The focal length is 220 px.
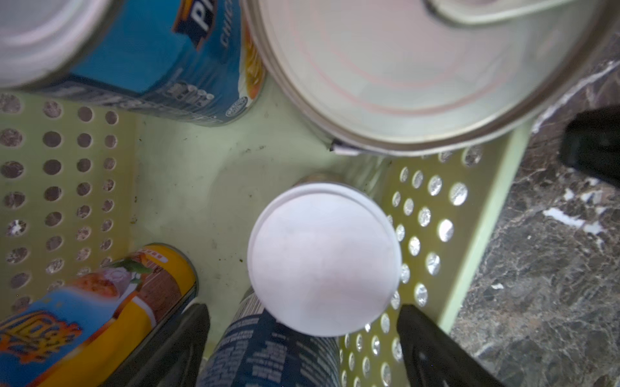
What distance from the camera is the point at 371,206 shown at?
0.257 ft

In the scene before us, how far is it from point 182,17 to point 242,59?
0.04 metres

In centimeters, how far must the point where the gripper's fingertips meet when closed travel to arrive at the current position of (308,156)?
9.6

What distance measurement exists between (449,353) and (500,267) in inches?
5.26

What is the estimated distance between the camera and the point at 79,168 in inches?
5.48

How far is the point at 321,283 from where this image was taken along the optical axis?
0.08 metres

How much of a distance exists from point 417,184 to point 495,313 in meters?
0.14

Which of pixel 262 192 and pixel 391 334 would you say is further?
pixel 262 192

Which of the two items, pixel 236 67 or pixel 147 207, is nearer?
pixel 236 67

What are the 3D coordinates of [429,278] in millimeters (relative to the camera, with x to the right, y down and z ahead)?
(50, 32, 86)

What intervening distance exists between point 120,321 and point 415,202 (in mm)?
173

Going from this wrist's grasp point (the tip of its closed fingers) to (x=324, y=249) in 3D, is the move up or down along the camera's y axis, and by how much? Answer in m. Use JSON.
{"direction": "up", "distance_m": 0.031}

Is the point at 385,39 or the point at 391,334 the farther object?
the point at 391,334

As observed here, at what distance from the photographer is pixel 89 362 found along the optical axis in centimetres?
10.6

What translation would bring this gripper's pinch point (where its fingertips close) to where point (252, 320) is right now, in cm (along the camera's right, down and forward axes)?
(-2.7, 1.2, 2.0)

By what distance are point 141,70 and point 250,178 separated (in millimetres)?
99

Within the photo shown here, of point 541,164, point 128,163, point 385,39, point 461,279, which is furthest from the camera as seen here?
point 128,163

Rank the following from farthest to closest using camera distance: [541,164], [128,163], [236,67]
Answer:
[128,163], [541,164], [236,67]

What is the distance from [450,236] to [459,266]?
0.034ft

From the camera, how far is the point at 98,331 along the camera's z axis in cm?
11.4

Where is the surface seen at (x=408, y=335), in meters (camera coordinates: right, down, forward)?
(0.041, 0.052, 0.084)

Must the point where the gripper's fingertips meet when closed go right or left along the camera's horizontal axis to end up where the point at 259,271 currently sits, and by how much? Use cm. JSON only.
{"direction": "left", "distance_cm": 1.7}

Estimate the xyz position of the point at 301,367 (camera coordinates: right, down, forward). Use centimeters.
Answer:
(-0.1, 7.4, 9.8)

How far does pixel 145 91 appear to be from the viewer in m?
0.08

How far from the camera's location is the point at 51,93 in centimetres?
6.2

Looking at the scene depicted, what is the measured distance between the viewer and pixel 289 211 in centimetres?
8.1

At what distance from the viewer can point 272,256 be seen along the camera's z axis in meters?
0.09
